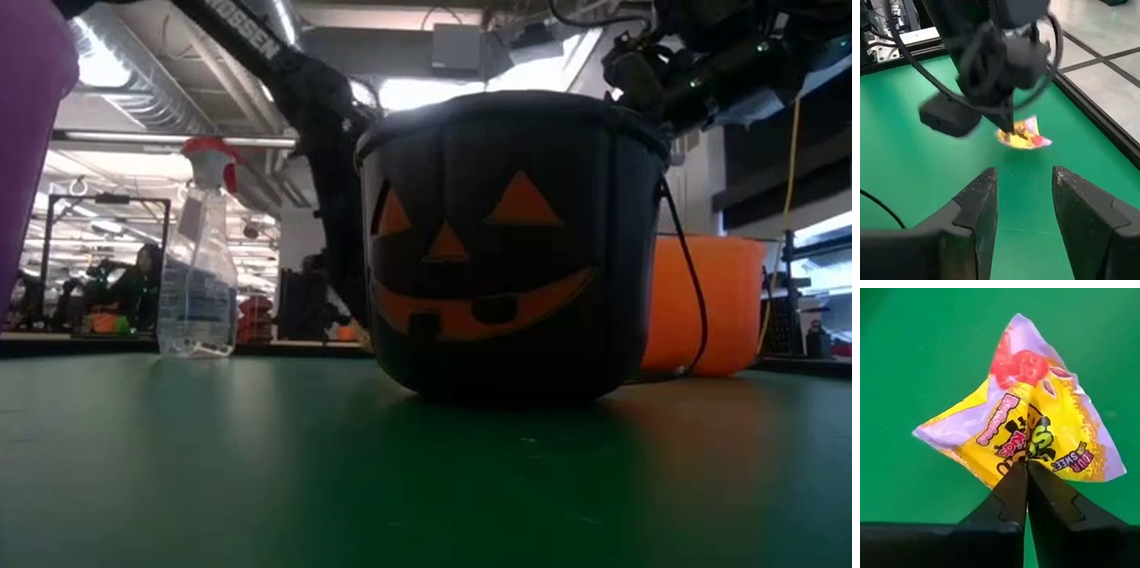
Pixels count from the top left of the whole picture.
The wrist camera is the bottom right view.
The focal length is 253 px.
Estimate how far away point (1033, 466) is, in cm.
9.8
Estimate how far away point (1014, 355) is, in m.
0.106
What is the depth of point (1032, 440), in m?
0.103
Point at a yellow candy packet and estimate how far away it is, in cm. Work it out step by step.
Position in the image: (1026, 421)
Edges: (989, 487), (1079, 383)
Apparent size = √((1079 - 989)² + (487 - 383)²) = 138 px
Real size ≈ 5.7 cm
Depth = focal length × real size / apparent size = 253 × 5.7 / 138 = 10.5 cm
